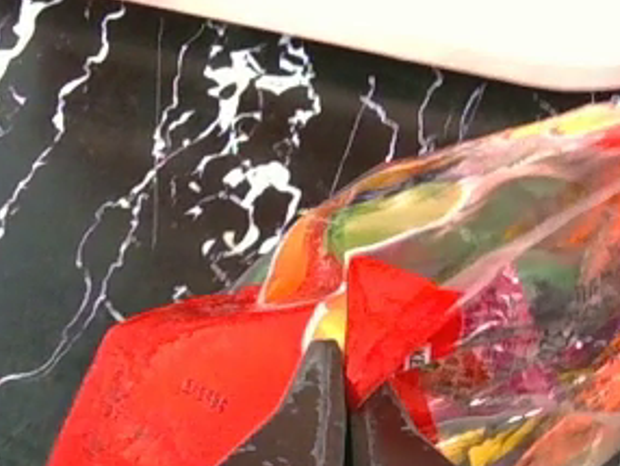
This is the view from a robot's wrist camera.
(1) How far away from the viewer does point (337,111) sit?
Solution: 0.341 m
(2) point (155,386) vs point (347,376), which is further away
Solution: point (155,386)
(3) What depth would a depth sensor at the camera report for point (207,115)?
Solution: 0.343 m
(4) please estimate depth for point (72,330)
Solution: 0.302 m
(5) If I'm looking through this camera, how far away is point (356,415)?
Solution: 0.117 m
